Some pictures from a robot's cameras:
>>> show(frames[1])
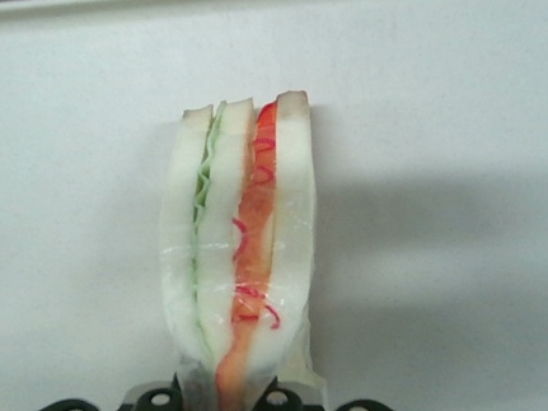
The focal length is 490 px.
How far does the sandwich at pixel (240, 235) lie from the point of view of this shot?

Around 0.142 metres.

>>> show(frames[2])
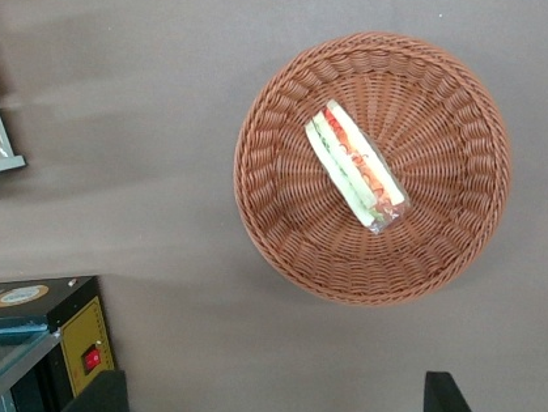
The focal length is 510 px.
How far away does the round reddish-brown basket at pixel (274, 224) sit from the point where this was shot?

The camera is 0.589 metres from the round reddish-brown basket at pixel (274, 224).

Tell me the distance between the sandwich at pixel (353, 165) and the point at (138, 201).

Around 0.282 metres.

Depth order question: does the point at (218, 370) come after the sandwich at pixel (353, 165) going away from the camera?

yes

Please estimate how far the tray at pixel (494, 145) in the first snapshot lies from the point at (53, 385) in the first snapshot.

The distance is about 0.227 metres.

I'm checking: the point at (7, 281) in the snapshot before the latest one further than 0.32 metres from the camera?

no

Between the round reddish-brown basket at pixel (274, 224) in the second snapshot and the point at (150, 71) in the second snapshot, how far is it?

Estimated: 0.226 metres.

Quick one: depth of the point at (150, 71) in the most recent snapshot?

Maybe 0.599 metres.

